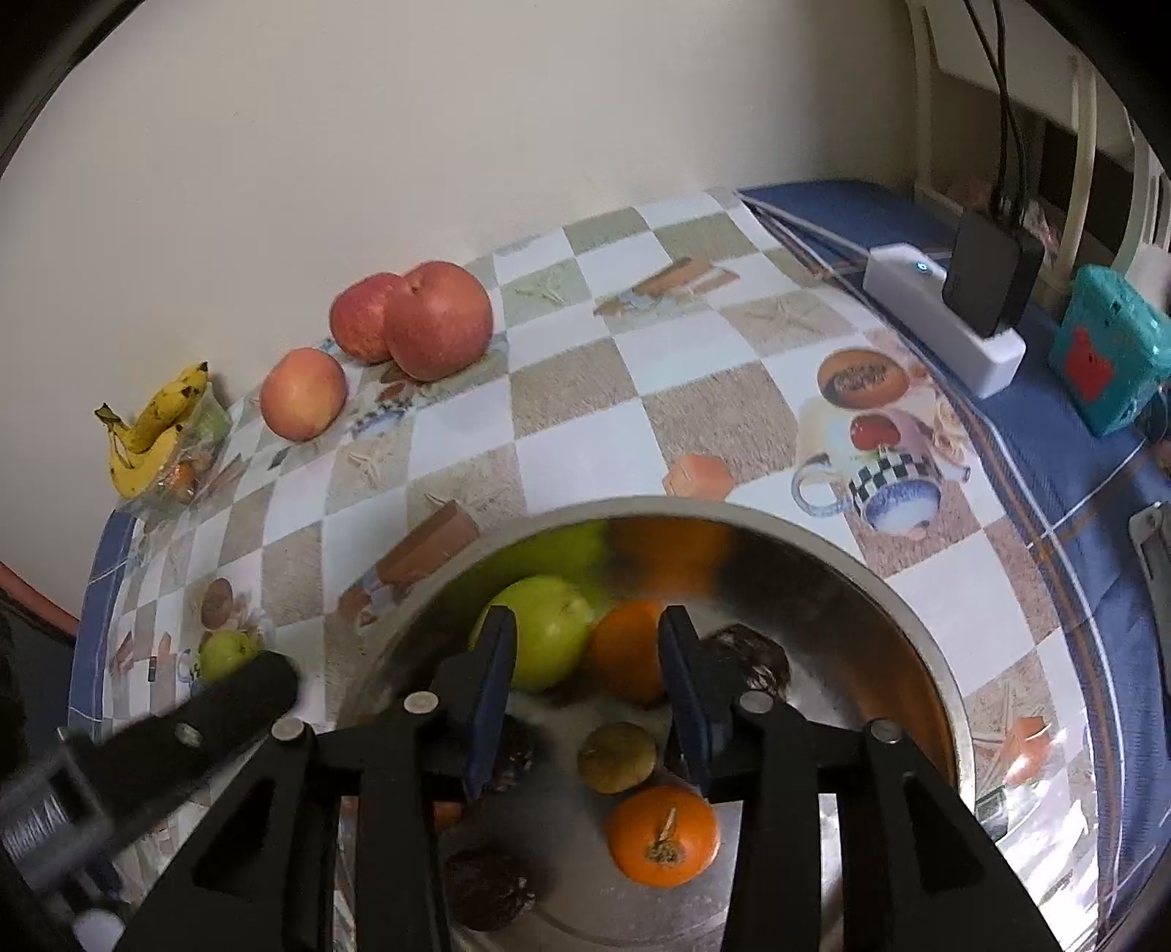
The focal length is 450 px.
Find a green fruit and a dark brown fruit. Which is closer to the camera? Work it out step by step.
Green fruit: pixel (555, 616), depth ≈ 14.7 cm
Dark brown fruit: pixel (485, 880), depth ≈ 11.2 cm
Comparison: 11.2 < 14.7
Closer to the camera: dark brown fruit
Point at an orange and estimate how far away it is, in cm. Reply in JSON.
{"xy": [660, 834], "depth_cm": 10.5}
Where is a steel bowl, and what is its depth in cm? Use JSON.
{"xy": [863, 659], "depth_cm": 12.7}
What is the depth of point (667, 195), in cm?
34.9
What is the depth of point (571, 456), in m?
0.214
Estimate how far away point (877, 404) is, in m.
0.180
